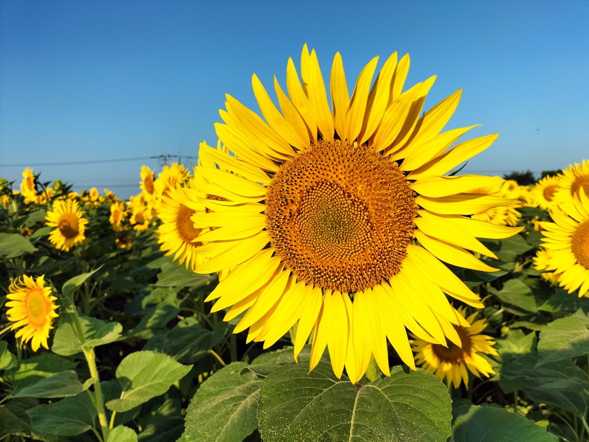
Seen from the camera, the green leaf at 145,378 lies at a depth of 82.5 cm.
